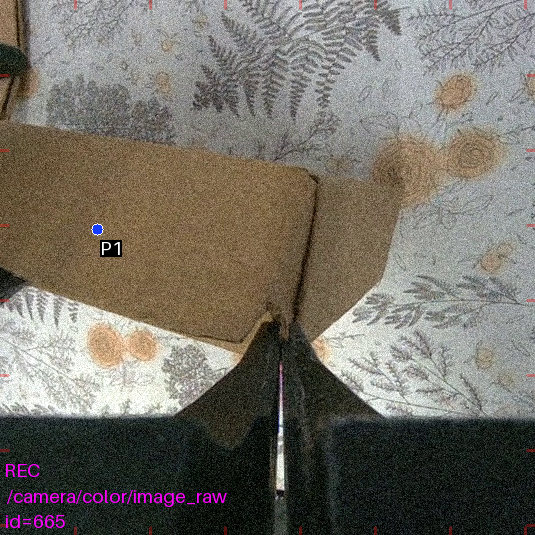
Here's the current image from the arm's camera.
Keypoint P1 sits six centimetres from the gripper's fingertips.
